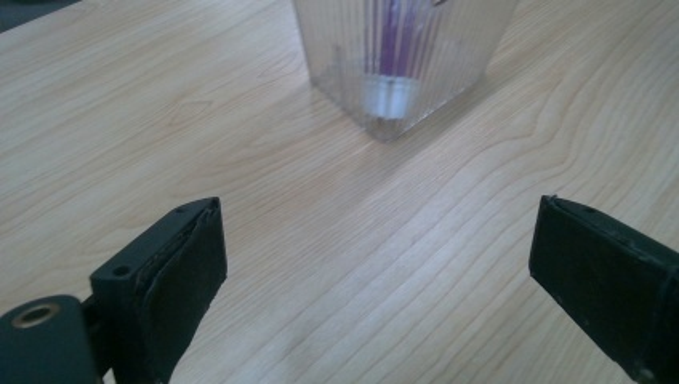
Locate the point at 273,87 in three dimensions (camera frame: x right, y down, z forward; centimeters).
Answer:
(-4.7, -7.4, 24.4)

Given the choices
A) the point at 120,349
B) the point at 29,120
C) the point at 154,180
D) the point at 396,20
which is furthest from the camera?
the point at 29,120

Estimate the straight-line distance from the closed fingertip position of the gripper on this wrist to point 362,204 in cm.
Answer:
8.3

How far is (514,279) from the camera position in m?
0.17

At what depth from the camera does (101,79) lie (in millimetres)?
254

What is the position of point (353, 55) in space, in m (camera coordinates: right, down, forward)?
(0.007, -0.073, 0.185)

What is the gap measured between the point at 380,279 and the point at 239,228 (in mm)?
81

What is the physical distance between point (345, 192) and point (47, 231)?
0.554ft

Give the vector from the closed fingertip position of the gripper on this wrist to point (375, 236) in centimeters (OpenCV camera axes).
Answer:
(1.0, 1.6, 7.3)

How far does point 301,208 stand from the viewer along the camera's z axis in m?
0.20

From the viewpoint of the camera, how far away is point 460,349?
0.16 m

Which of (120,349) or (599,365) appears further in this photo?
(599,365)

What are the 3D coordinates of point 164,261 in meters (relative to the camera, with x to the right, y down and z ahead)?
(-0.034, 0.013, 0.067)

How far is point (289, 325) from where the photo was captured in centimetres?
16.5

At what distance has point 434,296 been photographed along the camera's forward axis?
0.557ft

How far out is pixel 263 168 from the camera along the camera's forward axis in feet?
0.69

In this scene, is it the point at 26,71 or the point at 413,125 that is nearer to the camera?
the point at 413,125

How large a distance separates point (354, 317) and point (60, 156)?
21.0 cm

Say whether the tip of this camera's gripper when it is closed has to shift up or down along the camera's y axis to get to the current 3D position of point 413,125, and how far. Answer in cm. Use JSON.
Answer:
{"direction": "up", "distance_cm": 5.0}

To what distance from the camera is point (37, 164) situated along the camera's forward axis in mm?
217

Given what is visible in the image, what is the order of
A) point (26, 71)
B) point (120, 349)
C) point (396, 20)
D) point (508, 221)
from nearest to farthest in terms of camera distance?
point (120, 349) → point (396, 20) → point (508, 221) → point (26, 71)

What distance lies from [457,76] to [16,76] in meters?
0.32

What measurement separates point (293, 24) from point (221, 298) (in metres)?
0.22

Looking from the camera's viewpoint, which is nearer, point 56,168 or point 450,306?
point 450,306

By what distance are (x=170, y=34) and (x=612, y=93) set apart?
0.33m

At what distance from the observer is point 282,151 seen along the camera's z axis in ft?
0.71

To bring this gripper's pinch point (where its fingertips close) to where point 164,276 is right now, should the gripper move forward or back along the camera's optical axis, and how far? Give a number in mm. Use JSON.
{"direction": "back", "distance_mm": 47}
